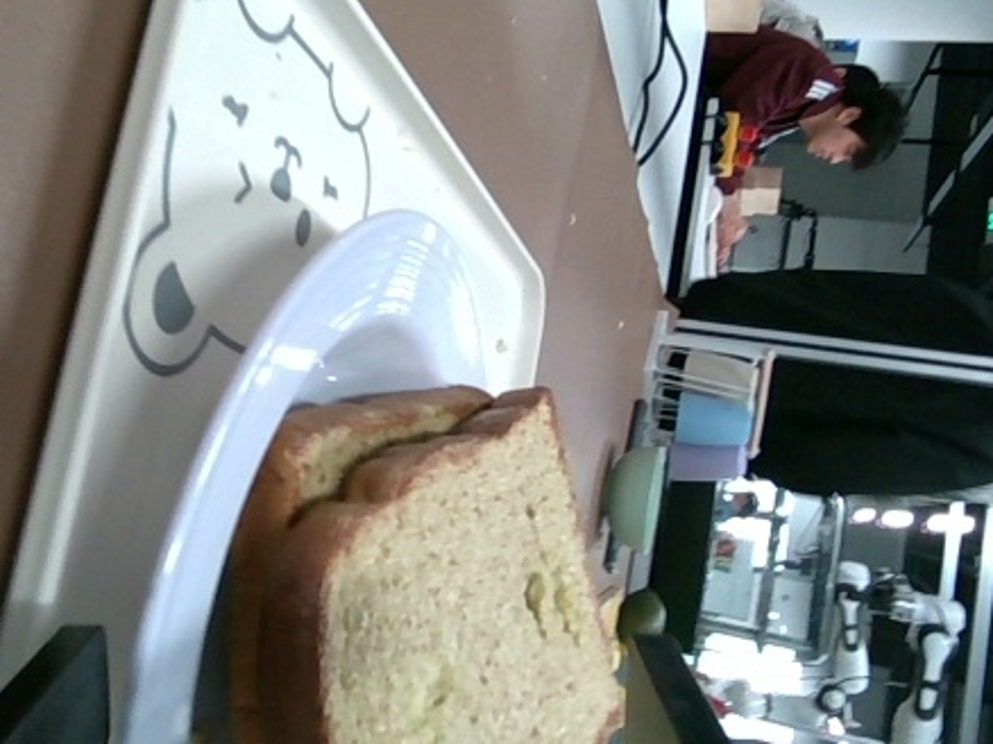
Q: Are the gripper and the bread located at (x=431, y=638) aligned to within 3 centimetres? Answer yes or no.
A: yes
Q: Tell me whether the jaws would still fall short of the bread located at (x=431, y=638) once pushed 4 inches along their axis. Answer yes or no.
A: no
